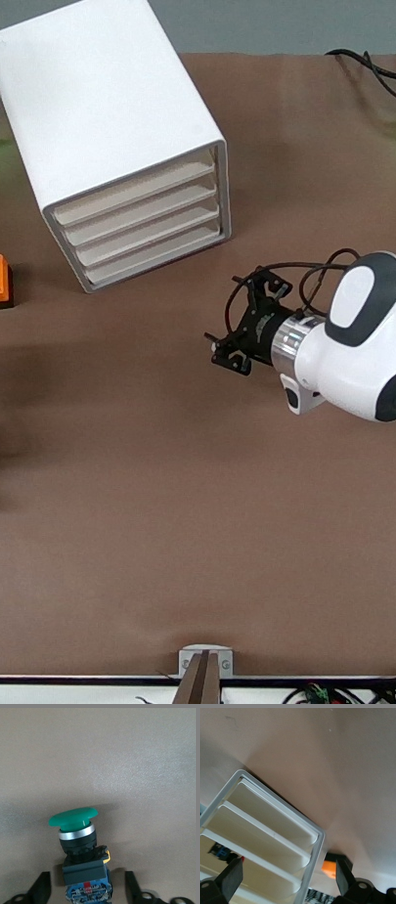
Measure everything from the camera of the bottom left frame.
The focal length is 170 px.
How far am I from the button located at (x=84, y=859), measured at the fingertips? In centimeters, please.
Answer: 4.5 cm
